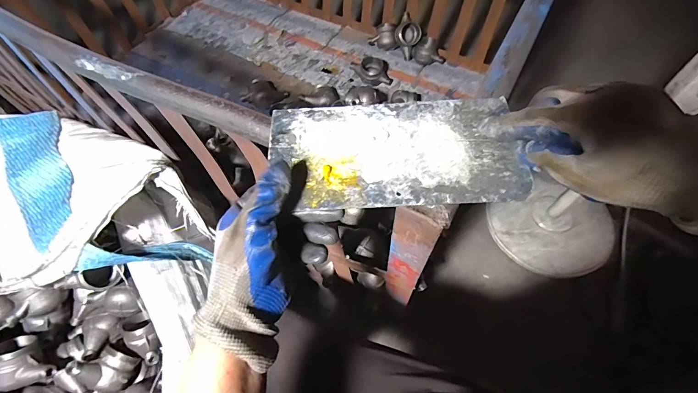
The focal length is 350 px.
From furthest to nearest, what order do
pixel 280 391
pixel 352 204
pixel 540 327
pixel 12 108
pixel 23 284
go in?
pixel 12 108
pixel 540 327
pixel 23 284
pixel 280 391
pixel 352 204

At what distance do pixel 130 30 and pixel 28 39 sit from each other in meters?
1.242

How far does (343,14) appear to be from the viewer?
4.549ft

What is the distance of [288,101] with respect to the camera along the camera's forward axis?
108.1 centimetres

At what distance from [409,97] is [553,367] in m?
0.880

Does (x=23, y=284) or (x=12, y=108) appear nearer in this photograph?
(x=23, y=284)

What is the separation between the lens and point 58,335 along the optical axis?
0.767 metres

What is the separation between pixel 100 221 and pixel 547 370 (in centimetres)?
109.3

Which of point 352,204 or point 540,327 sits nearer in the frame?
point 352,204

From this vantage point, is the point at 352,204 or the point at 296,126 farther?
the point at 296,126

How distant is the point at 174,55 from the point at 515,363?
5.091 feet

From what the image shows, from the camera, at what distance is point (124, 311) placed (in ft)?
2.419

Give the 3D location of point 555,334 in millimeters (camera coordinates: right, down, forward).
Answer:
(575, 385, 965)

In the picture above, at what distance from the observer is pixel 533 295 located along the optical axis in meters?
1.017

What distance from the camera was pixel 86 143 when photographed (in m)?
0.579

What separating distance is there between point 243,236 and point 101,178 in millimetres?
425

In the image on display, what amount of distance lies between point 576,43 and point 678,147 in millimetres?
2020

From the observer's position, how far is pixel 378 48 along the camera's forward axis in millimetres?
1308

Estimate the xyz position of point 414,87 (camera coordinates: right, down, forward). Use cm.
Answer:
(23.6, -39.3, 124.6)

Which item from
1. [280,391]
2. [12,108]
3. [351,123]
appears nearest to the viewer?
[351,123]

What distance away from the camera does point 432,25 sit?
1236mm

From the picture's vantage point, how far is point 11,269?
1.868ft

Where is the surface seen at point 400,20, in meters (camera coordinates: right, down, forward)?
(0.191, -0.654, 1.293)
